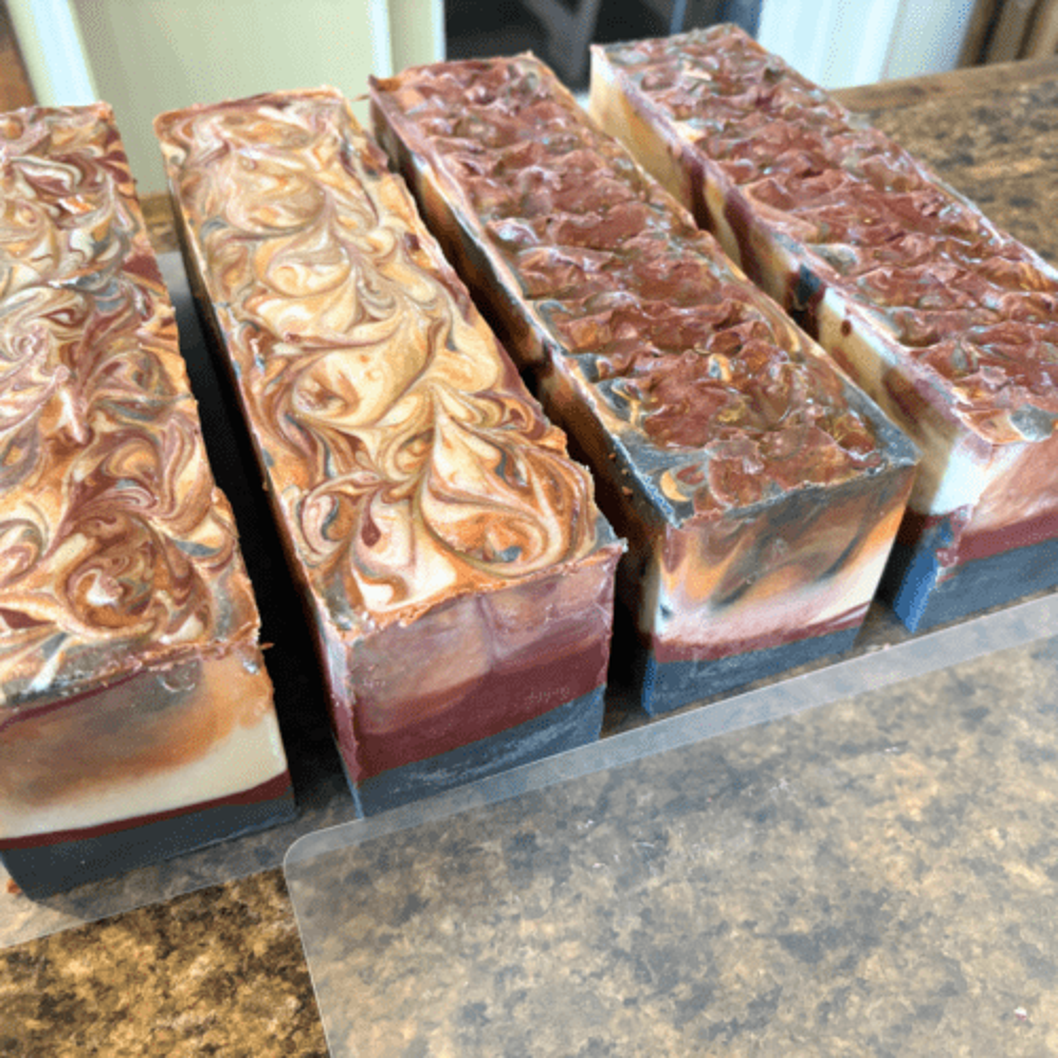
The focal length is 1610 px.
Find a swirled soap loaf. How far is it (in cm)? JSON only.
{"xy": [392, 453], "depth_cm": 45.2}
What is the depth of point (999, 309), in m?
0.508
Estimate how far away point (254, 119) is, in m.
0.581
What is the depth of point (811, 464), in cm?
45.3
